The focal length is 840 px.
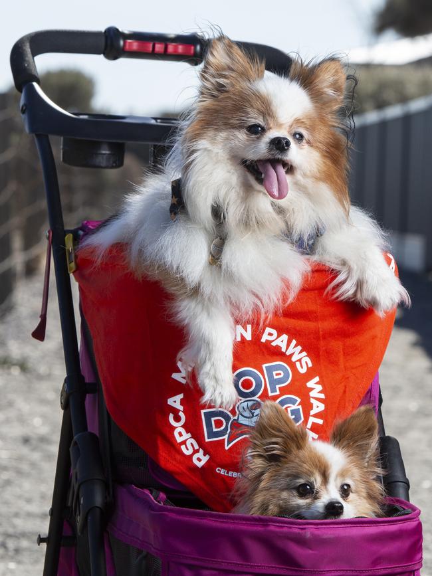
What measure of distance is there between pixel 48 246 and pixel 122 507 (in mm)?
943

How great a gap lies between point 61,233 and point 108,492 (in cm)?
87

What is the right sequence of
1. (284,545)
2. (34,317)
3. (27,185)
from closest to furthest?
(284,545) < (34,317) < (27,185)

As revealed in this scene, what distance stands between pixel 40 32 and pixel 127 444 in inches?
58.1

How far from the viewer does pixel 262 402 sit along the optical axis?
221 cm

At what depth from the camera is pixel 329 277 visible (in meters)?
2.35

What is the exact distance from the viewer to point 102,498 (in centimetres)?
223

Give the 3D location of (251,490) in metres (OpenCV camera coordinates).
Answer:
(0.09, 0.53, 2.19)

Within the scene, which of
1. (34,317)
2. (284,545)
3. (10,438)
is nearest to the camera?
(284,545)

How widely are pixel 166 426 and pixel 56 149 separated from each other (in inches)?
313

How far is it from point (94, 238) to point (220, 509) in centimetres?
94

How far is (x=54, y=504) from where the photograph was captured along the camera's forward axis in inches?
102

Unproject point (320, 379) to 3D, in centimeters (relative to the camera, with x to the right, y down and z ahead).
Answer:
(29, 25, 232)

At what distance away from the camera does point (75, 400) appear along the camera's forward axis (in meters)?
2.52

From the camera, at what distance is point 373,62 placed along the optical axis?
24844 millimetres

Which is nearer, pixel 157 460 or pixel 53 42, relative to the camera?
pixel 157 460

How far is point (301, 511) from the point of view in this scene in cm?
217

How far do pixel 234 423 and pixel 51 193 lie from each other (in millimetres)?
1031

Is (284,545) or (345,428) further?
(345,428)

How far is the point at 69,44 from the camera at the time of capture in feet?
9.63

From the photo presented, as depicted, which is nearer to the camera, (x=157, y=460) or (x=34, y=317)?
(x=157, y=460)

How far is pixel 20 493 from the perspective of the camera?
14.0 ft

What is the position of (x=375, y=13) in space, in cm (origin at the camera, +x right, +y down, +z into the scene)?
(542, -934, 2855)
